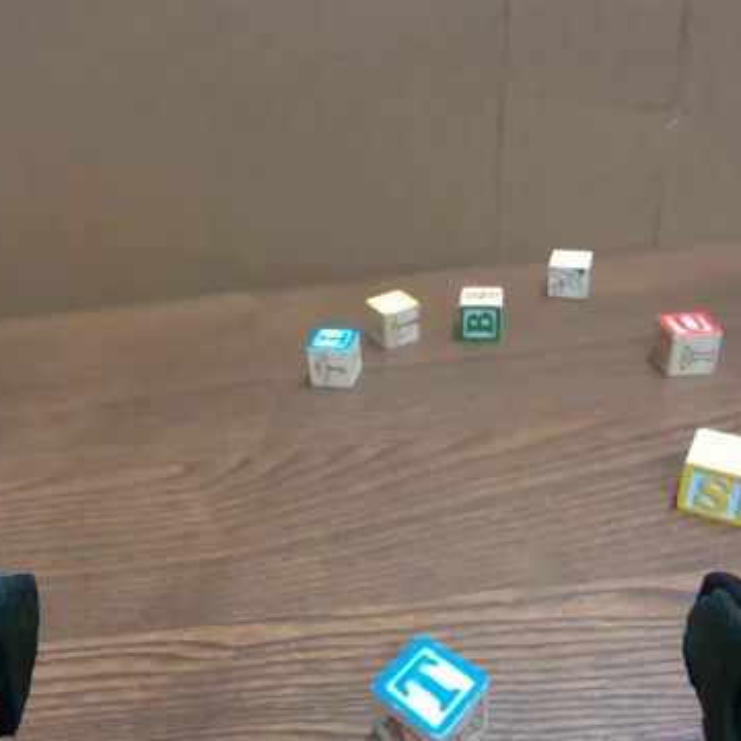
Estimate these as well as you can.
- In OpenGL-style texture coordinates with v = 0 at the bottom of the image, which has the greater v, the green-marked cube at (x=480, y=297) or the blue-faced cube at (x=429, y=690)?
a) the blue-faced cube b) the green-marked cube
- b) the green-marked cube
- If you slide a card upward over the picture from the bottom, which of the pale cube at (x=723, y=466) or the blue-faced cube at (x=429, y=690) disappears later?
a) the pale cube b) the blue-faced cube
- a) the pale cube
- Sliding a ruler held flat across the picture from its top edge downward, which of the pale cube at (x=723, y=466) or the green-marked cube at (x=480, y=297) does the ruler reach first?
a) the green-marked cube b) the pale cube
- a) the green-marked cube
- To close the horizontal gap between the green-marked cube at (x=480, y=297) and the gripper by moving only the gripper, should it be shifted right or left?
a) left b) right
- b) right
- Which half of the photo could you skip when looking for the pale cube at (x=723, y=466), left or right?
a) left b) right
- a) left
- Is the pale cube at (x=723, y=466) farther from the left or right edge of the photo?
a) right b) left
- b) left
